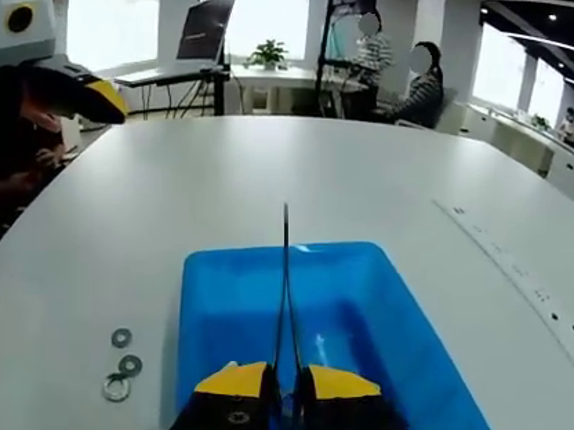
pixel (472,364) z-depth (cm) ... 15.6
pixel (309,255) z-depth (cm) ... 17.9
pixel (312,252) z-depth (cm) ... 17.8
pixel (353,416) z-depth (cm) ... 6.6
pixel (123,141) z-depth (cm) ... 51.9
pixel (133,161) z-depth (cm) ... 42.1
